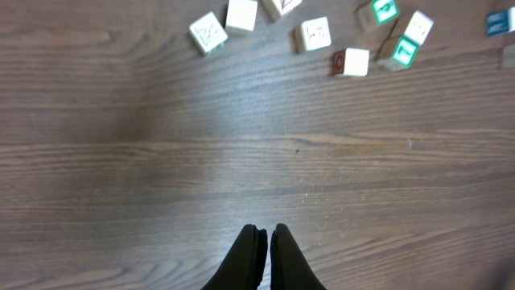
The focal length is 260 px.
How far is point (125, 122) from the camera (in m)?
0.302
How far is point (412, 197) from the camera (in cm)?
40.0
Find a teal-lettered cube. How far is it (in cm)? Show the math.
Location: (399, 51)
Endpoints: (383, 45), (413, 61)
Apparent span = sqrt((413 - 383)^2 + (61 - 45)^2) = 34 px
Actual span ≈ 4.2 cm
Distance from the camera = focal length * actual span / apparent span = 260 * 4.2 / 34 = 32.1 cm
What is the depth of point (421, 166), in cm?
39.3
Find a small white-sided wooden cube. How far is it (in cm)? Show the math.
Location: (206, 29)
Endpoints: (196, 41), (220, 25)
Apparent span = sqrt((220 - 196)^2 + (41 - 25)^2) = 29 px
Actual span ≈ 3.2 cm
Distance from the camera = focal length * actual span / apparent span = 260 * 3.2 / 29 = 28.7 cm
